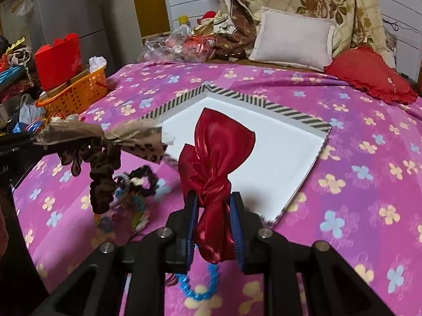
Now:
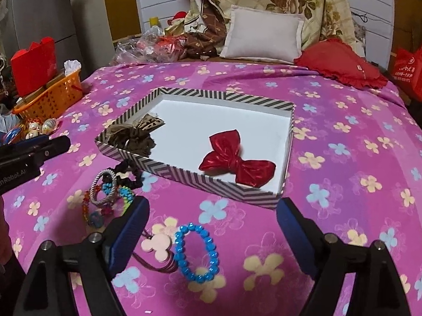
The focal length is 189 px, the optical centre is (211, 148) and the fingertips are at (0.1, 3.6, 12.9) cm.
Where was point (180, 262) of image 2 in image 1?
[181, 277]
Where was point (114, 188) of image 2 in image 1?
[126, 195]
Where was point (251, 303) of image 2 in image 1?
out of view
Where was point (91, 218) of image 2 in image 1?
[101, 222]
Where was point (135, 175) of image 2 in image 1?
[150, 183]
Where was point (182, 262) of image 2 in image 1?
[182, 277]
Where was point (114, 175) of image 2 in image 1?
[129, 181]
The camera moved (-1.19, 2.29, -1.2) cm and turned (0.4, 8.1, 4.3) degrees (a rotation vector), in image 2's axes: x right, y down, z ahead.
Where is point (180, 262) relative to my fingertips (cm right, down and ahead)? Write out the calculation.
Same point in image 1: (181, 277)
Lens distortion: too large to triangulate
Depth ≈ 17.0 cm
Right of the camera ≈ -3.2 cm
Down from the camera ≈ 11.9 cm
Offset = (right, down, depth) - fingertips = (-3.2, 11.9, 17.0) - (0.1, 3.6, 12.9) = (-3.3, 8.3, 4.1) cm
Between the fingers? no
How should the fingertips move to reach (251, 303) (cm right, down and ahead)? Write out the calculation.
Same point in image 1: out of view, so can't triangulate
Depth ≈ 13.5 cm
Right of the camera ≈ 4.0 cm
Down from the camera ≈ 15.2 cm
Offset = (right, down, depth) - fingertips = (4.0, 15.2, 13.5) - (0.1, 3.6, 12.9) = (3.9, 11.6, 0.6) cm
Between the fingers? no
